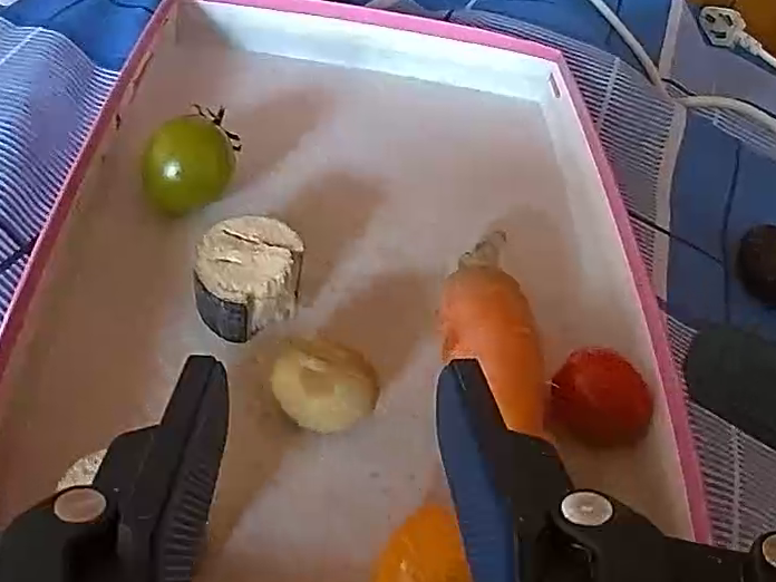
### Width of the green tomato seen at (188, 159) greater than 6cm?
No

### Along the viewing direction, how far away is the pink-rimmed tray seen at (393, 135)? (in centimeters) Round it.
28cm

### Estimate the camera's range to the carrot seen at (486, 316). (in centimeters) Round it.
19cm

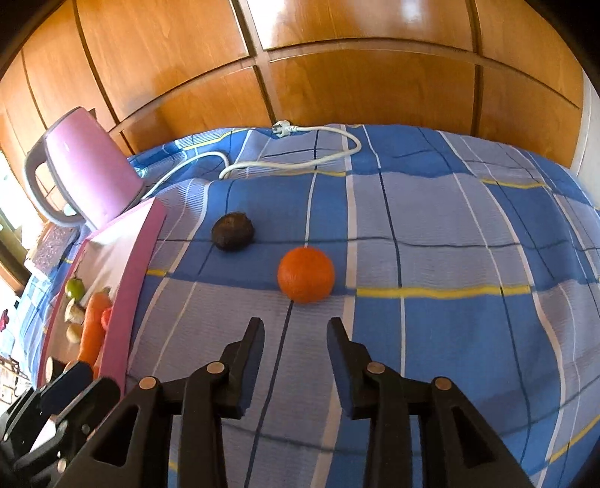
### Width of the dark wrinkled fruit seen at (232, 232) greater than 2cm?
Yes

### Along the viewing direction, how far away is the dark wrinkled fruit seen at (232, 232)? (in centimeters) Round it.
20cm

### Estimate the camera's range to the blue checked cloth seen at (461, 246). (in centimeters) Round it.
16cm

